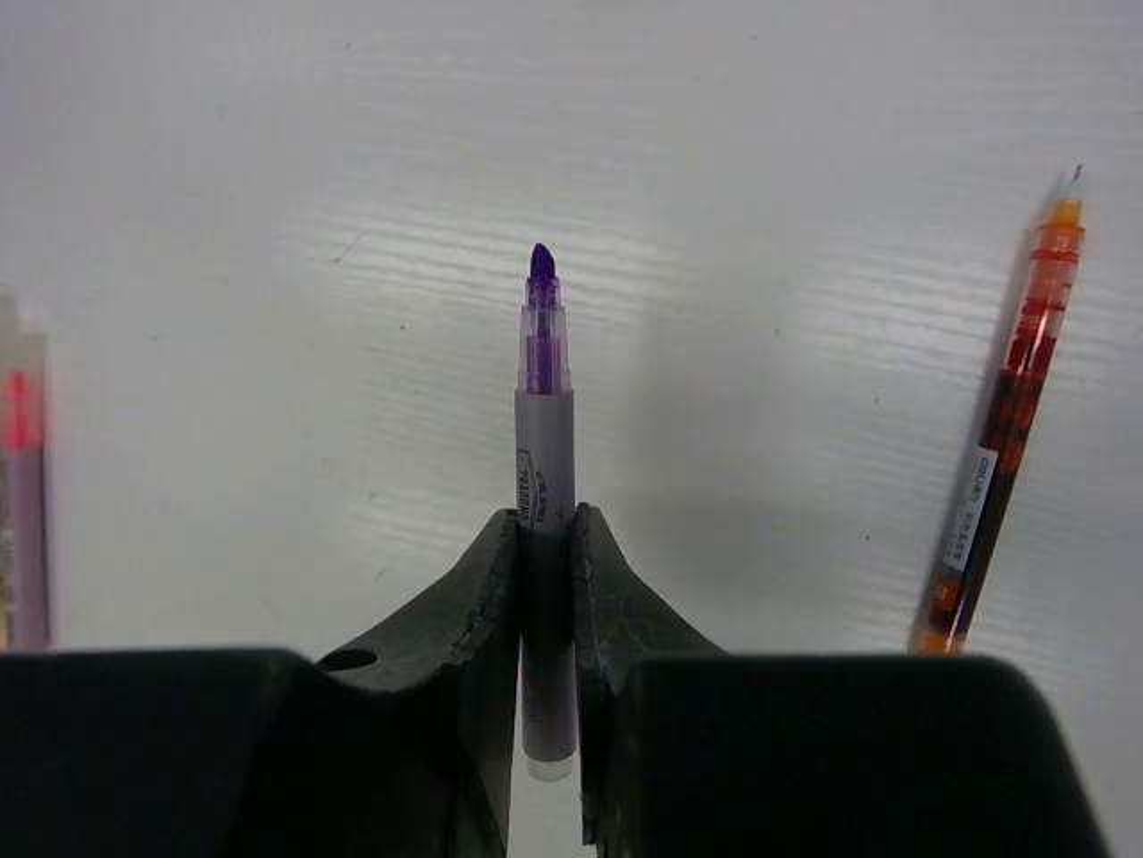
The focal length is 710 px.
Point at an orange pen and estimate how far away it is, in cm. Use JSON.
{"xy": [993, 463], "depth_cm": 16.4}
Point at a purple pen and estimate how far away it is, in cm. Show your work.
Pixel: (545, 424)
Edges: (518, 513), (574, 512)
Apparent size = sqrt((574 - 518)^2 + (513 - 512)^2) = 56 px
Real size: about 1.0 cm
Distance from the camera = focal length * real size / apparent size = 710 * 1.0 / 56 = 12.7 cm
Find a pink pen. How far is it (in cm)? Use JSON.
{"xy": [25, 537], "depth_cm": 24.2}
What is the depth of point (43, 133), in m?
0.227
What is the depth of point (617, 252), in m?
0.185
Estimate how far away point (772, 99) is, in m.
0.171
